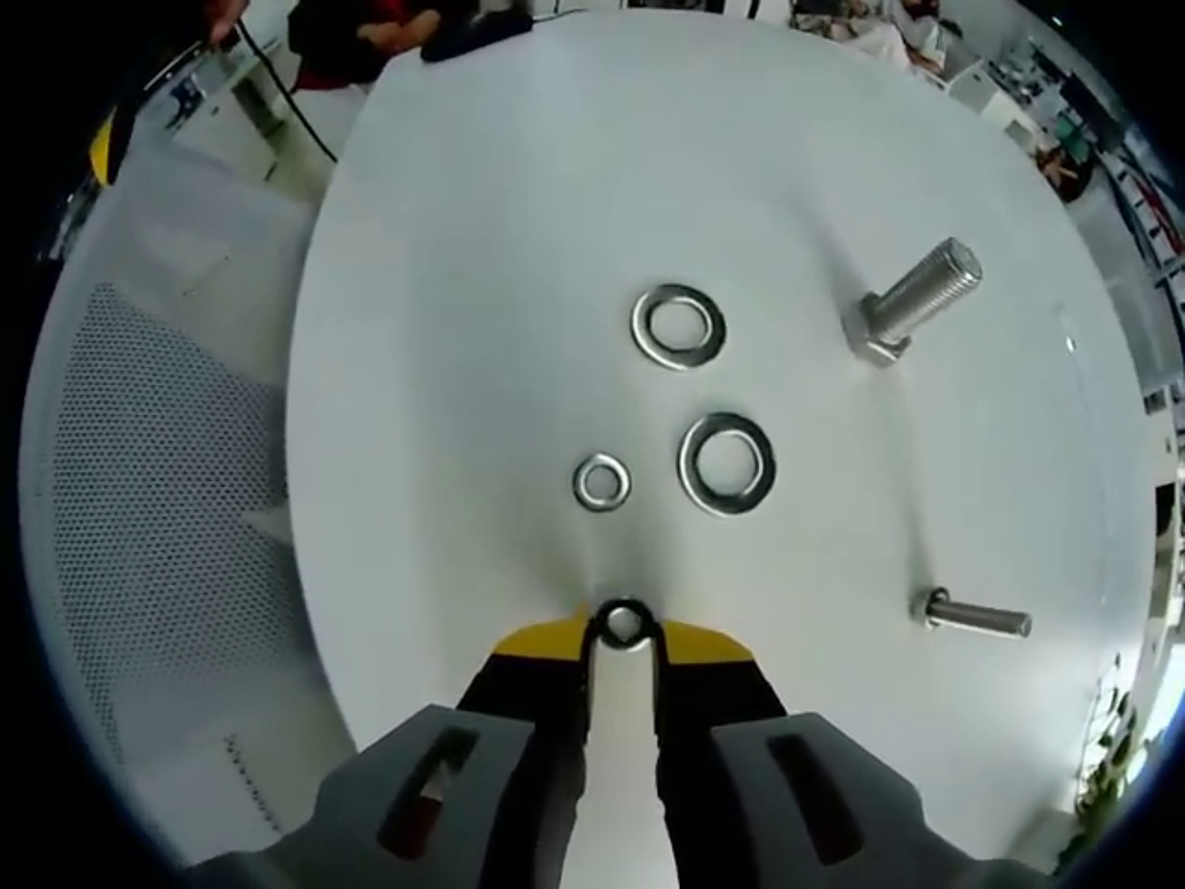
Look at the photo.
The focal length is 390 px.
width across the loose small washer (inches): 0.7
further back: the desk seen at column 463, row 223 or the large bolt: desk
